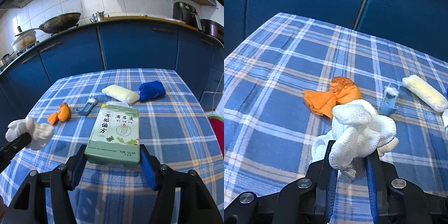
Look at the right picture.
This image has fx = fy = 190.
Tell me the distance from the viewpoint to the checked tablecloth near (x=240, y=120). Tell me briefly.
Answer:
I'd say 19.0 centimetres.
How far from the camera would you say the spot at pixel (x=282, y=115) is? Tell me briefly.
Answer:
Around 21.2 centimetres.
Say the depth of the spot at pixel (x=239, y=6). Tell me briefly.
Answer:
I'd estimate 49.6 centimetres.
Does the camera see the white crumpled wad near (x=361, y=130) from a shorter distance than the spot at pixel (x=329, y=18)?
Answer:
Yes
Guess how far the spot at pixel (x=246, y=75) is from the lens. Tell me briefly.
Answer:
Around 23.9 centimetres.
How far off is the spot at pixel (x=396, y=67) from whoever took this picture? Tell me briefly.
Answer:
Maybe 35.7 centimetres.
